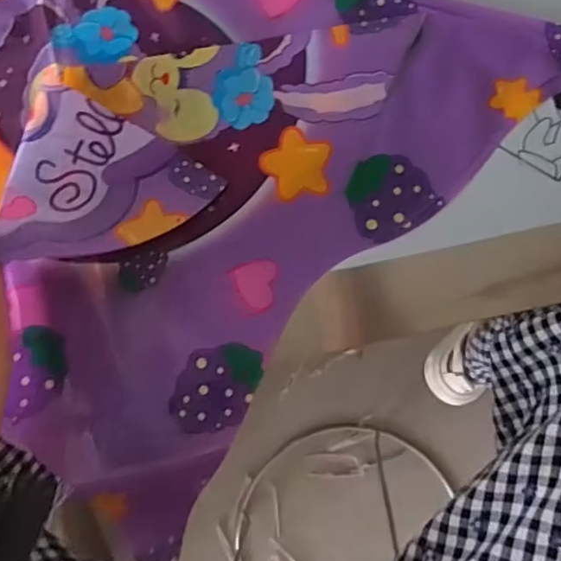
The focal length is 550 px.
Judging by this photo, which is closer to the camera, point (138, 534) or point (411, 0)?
point (411, 0)

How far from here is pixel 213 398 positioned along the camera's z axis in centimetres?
47.5

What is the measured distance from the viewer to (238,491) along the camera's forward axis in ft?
3.072

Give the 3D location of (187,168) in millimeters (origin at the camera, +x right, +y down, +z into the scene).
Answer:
(-78, -98, 464)

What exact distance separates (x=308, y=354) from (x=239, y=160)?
0.510 metres

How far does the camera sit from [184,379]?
47.6 cm

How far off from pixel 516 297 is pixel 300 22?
11.76 inches

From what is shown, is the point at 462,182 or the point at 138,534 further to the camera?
the point at 138,534

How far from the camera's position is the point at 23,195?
464mm

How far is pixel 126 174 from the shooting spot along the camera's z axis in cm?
46.5

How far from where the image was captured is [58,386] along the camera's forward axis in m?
0.483

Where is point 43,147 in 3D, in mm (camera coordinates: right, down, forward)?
(-196, -114, 457)

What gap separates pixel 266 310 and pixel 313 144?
0.145 m

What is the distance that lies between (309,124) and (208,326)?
0.191 meters

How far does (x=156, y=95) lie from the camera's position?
471mm

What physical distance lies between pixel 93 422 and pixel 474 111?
409 mm

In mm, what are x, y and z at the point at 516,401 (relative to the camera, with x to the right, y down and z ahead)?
(209, 102, 503)

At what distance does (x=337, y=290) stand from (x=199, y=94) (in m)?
0.508

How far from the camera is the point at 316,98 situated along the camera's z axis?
461mm

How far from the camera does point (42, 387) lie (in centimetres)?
47.9
